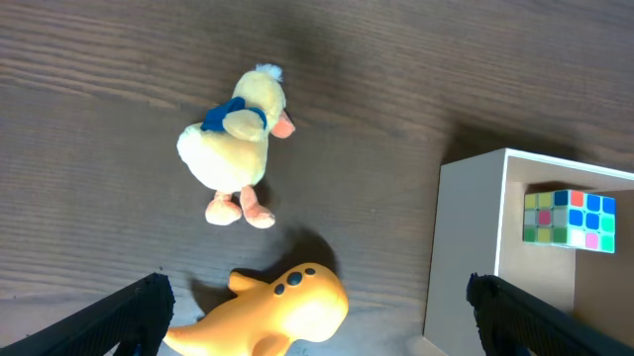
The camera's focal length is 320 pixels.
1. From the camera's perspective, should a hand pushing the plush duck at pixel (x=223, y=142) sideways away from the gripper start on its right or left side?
right
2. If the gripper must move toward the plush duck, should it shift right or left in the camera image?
left
